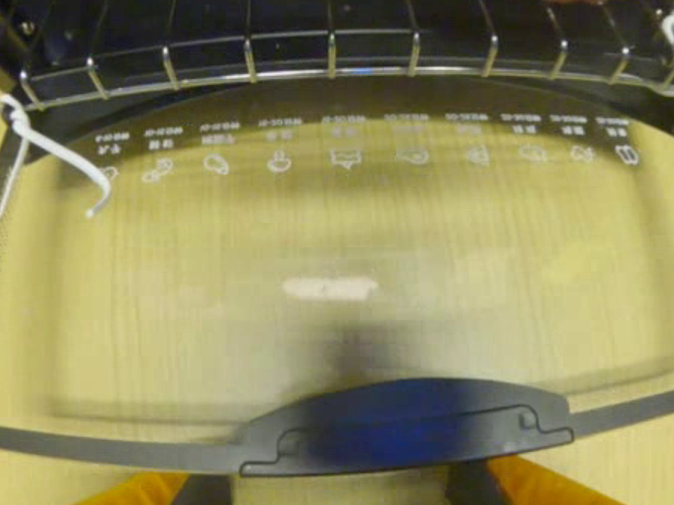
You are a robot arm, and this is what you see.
Range to the surface at (35,475) (centimeters)? Answer: 15.2
how far away is the surface at (314,88) from the camera in this shot
[centimeters] Answer: 19.4
Tell me which of the surface at (603,119) and the surface at (548,328) sits nearer to the lens. Answer: surface at (548,328)
What's the camera depth reading for the surface at (626,375) (centimeters)? Answer: 16.0
If you stretched a string from the surface at (548,328) straight to the surface at (314,88), how long would it be (centimeters)? Answer: 14.4
From where this photo was taken, how far away is the surface at (50,117) (centimeters)? Answer: 15.9
What distance separates the surface at (601,376) from the camera (centimeters)? Answer: 16.0
